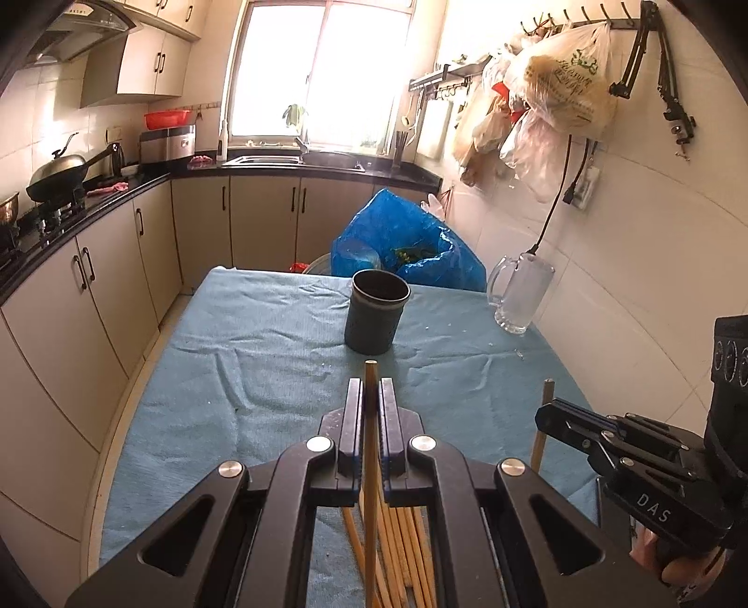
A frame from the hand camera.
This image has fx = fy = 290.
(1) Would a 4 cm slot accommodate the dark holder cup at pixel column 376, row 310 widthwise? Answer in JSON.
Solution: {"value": false}
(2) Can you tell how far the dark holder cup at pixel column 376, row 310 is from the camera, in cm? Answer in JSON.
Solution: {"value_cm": 37.1}
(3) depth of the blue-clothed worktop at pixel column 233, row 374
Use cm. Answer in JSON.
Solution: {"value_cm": 33.6}
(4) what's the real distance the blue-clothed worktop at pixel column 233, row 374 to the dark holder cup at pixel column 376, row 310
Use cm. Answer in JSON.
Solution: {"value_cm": 20.5}
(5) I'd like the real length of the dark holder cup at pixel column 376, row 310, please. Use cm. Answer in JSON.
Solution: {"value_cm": 12.6}
